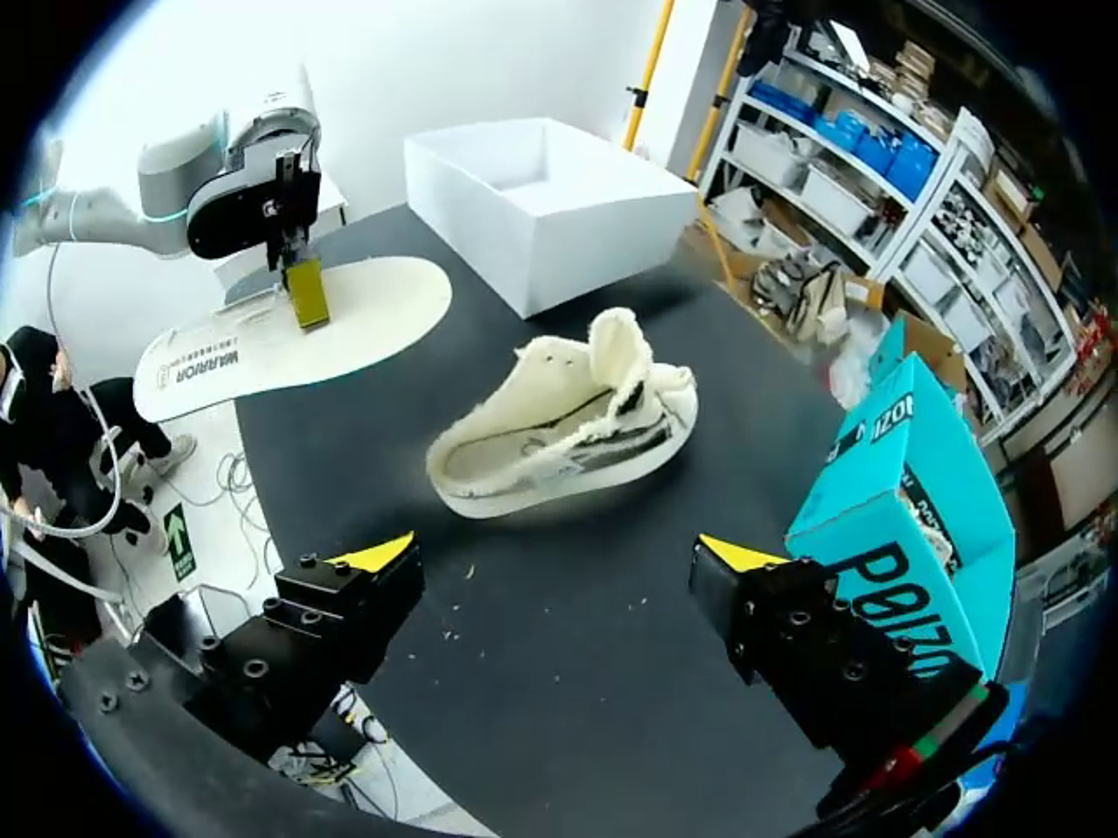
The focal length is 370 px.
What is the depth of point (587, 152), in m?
0.535
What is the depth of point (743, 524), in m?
0.333
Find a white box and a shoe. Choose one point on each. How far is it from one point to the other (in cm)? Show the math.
White box: at (556, 213), depth ≈ 32.4 cm
Shoe: at (545, 414), depth ≈ 33.3 cm
Difference across the image ≈ 19.7 cm
Depth difference = 33.3 - 32.4 = 0.9 cm
Distance = √(difference across the image² + depth difference²) = √(19.7² + 0.9²) = 19.7 cm
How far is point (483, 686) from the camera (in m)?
0.228
